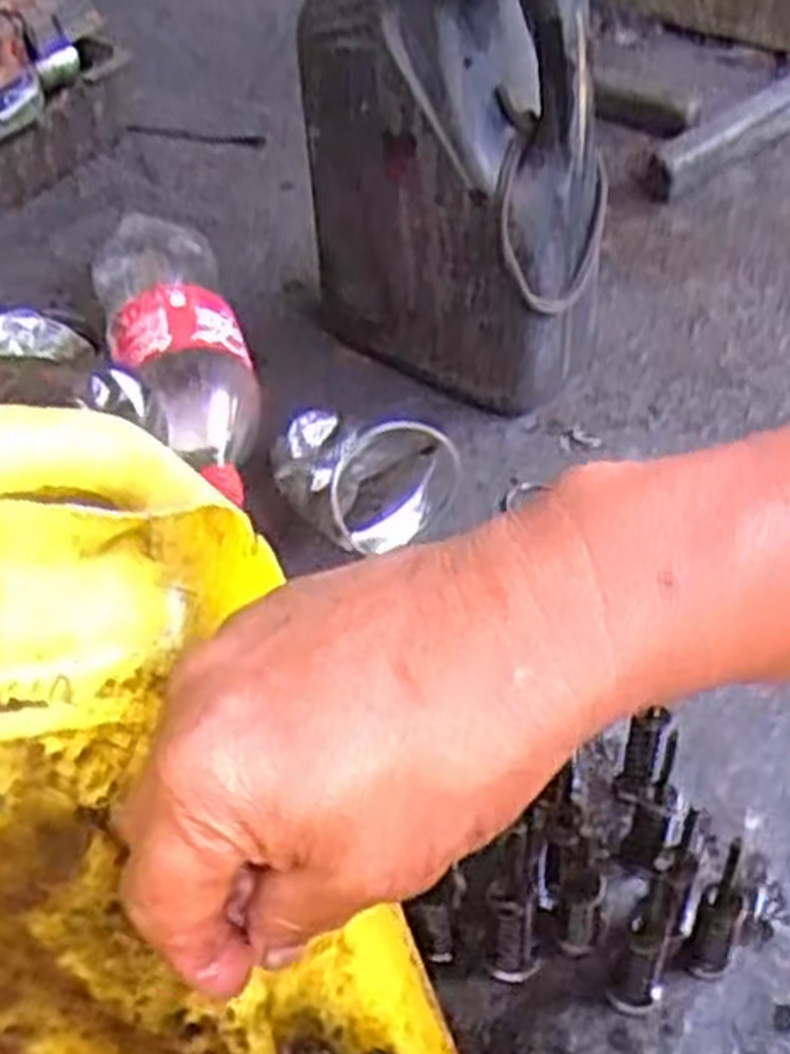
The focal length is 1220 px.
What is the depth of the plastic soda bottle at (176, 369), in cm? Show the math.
Edge pixels: (129, 214), (239, 506)
True size ≈ 21.8 cm
Apparent size = √((239 - 129)² + (506 - 214)²) = 312 px
Depth = focal length × true size / apparent size = 1220 × 21.8 / 312 = 85.2 cm
